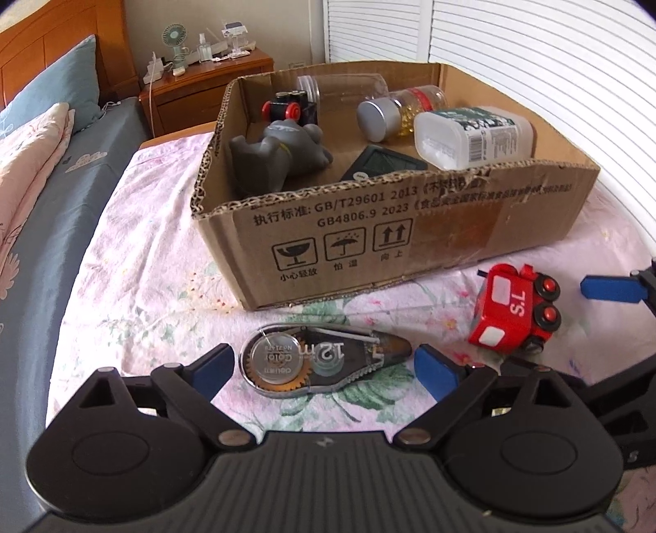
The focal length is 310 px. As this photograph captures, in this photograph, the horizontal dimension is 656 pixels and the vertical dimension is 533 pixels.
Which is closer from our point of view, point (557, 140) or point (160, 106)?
point (557, 140)

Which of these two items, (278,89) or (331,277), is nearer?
(331,277)

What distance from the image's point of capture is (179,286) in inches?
7.42

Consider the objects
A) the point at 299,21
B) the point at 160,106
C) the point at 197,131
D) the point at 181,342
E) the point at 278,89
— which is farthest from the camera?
the point at 299,21

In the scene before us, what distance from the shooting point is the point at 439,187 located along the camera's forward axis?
0.13 metres

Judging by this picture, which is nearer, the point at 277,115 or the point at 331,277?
the point at 331,277

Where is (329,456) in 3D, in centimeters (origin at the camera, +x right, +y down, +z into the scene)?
(0.1, 3.6, 5.4)

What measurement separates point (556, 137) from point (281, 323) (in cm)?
24.0

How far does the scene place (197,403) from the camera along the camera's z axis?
0.236 feet

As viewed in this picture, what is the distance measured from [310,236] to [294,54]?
145.0 centimetres

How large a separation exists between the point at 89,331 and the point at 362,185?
0.20 m

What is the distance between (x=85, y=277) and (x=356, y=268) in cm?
22.0

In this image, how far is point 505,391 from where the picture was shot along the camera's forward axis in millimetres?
80

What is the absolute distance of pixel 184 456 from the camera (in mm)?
50

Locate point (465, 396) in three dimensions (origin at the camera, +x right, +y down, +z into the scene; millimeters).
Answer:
(39, 34, 75)

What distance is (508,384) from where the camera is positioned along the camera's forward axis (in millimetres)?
81

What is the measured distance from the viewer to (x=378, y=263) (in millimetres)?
162

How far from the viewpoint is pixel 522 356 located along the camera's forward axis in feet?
0.48

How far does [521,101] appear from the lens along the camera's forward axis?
1.366 feet

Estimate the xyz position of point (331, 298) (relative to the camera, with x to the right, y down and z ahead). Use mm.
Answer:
(3, 13, 177)

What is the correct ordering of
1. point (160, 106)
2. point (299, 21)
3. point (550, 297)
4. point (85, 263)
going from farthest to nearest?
point (299, 21)
point (160, 106)
point (85, 263)
point (550, 297)

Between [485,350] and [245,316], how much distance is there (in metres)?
0.14

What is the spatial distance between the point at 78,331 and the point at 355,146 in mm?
275
